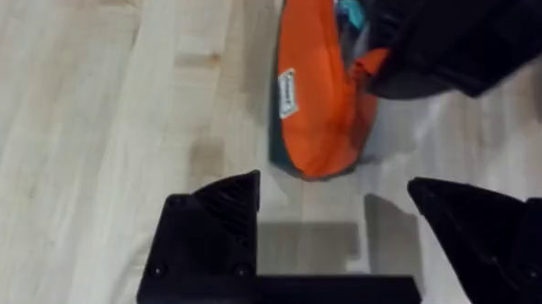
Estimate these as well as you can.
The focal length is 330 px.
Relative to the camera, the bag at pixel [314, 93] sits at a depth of 24 cm.
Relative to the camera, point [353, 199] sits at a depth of 30 cm.
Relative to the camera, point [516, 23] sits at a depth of 11 cm.
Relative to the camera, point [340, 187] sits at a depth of 30 cm.
